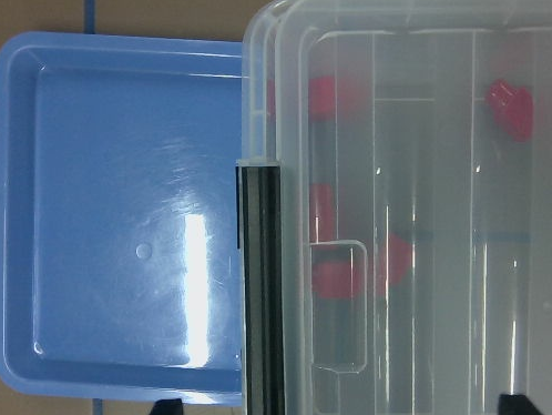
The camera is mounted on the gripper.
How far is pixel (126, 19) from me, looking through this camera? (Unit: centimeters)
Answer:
approximately 48.2 centimeters
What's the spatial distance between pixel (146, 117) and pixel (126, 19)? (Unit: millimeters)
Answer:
approximately 90 millimeters
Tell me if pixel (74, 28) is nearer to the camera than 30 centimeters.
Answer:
no
